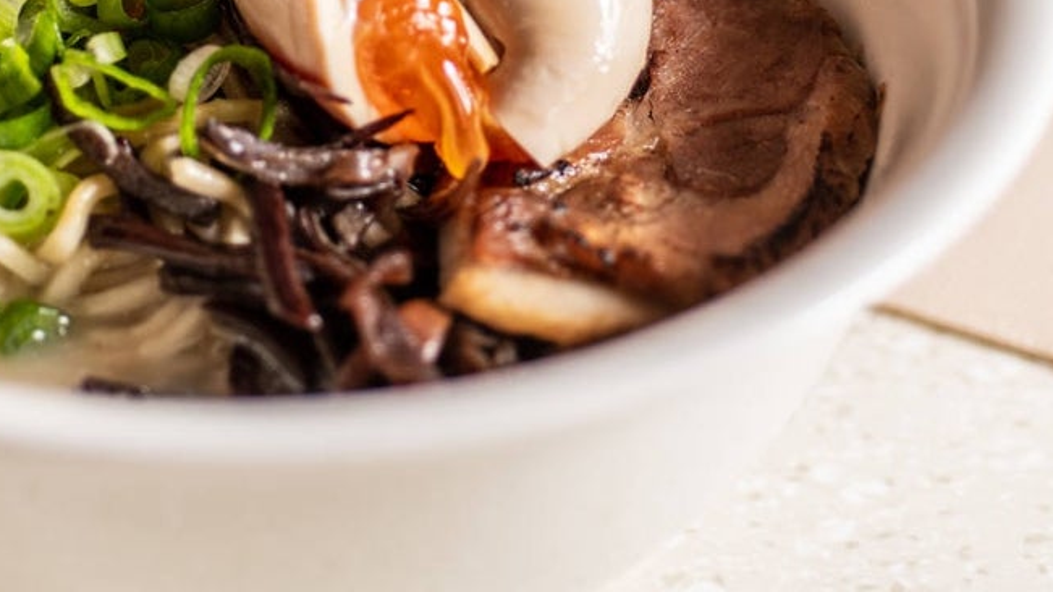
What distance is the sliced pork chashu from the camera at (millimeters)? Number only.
409
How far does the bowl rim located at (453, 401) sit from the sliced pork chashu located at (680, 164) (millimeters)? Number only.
88
